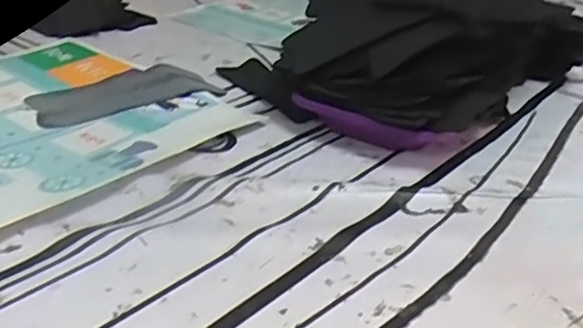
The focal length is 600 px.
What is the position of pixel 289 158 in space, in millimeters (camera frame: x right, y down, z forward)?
(-2, -6, 616)

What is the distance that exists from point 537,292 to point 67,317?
0.338 meters

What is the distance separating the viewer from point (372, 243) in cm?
49.9

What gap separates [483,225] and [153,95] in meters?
0.397

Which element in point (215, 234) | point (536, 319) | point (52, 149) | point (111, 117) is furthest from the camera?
point (111, 117)

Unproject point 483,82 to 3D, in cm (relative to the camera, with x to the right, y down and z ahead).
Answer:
(19.1, -8.1, 59.8)

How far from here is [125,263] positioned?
0.457m

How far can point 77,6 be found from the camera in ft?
3.123

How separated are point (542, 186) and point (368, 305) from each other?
24.7 centimetres

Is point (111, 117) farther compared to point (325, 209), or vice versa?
point (111, 117)

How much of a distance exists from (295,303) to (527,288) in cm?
17.6

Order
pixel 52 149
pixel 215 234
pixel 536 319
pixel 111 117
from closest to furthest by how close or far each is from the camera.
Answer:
pixel 536 319, pixel 215 234, pixel 52 149, pixel 111 117

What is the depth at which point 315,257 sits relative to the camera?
0.482 m

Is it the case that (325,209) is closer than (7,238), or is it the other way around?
(7,238)

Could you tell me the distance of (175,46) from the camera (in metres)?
0.883

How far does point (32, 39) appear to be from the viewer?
0.883m

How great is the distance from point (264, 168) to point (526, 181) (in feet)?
0.841

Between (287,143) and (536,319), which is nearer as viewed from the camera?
(536,319)

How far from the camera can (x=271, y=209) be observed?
53.3 cm

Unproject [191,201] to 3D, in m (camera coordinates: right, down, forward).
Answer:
(-0.089, 0.033, 0.534)

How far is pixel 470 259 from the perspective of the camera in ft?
1.606

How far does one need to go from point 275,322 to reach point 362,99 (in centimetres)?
28.2

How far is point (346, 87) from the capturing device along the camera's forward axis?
0.630 m
